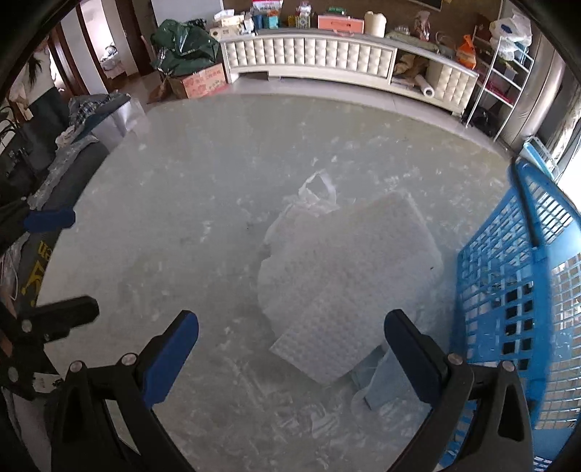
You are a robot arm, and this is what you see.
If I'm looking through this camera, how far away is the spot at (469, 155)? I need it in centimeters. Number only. 28.3
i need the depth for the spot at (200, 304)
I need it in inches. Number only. 7.8
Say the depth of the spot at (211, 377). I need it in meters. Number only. 0.168
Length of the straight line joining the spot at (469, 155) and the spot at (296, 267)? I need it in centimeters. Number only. 39.4
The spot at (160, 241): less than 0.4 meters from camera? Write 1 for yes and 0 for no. 1
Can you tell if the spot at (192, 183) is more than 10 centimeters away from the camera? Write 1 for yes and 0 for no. 1
